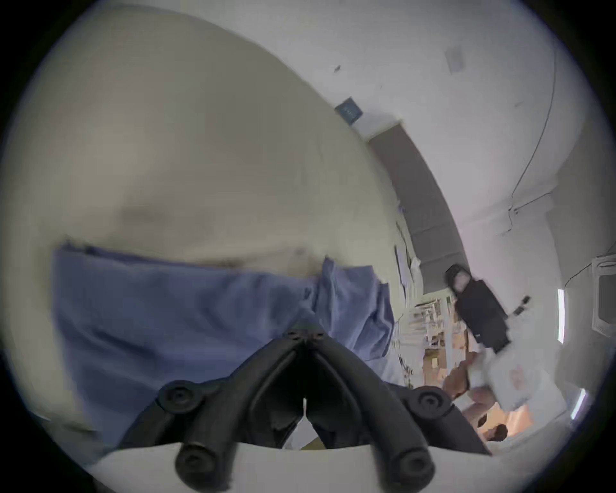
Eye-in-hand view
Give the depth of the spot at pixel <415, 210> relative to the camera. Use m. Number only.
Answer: 0.94
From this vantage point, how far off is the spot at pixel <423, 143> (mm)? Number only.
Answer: 1204
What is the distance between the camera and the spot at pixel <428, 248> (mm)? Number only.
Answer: 872
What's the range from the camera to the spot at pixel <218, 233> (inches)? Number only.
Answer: 7
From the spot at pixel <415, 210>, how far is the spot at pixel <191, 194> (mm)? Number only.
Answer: 1097
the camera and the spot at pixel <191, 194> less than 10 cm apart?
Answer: No.
